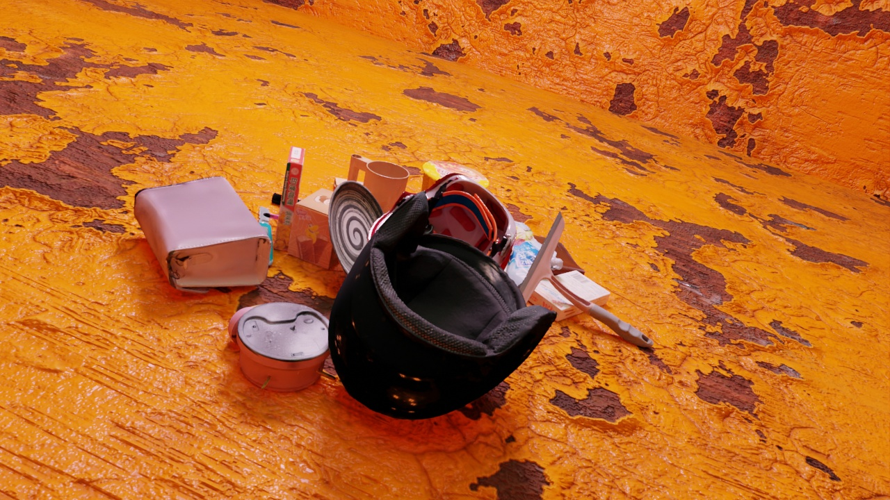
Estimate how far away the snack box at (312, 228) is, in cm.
105.8
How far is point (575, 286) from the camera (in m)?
1.126
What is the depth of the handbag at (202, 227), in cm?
93.7
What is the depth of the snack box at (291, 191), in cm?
105.0
